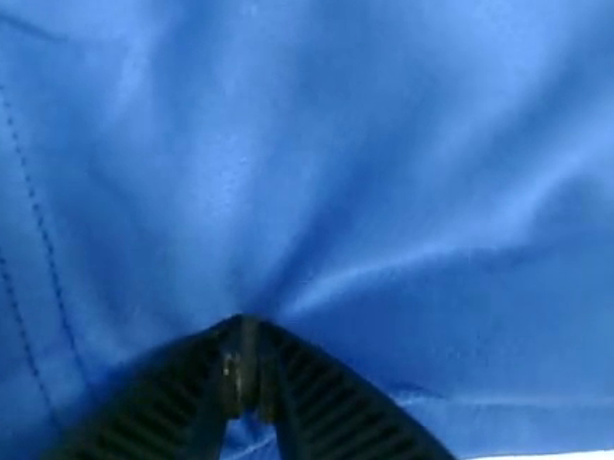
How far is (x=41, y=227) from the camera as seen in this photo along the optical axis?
4.08 inches

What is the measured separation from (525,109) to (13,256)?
0.089 m

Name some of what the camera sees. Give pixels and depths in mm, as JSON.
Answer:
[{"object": "blue cloth", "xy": [373, 120], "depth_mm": 106}]

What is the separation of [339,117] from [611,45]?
0.150ft

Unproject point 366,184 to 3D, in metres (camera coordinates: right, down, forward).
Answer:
(0.010, -0.008, 0.110)

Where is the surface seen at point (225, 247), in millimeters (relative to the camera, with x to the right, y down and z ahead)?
(-14, 3, 111)

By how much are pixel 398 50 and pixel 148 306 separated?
0.061 metres

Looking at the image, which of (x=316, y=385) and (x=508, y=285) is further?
(x=508, y=285)

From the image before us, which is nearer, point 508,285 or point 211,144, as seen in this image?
point 211,144

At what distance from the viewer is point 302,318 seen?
0.120 meters

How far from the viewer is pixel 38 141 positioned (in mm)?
99

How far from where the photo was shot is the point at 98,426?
0.289ft

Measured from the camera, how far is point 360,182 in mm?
109

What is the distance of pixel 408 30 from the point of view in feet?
0.328

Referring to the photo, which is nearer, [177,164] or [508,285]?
[177,164]

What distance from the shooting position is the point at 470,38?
10.1 cm

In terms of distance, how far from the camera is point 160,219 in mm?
107
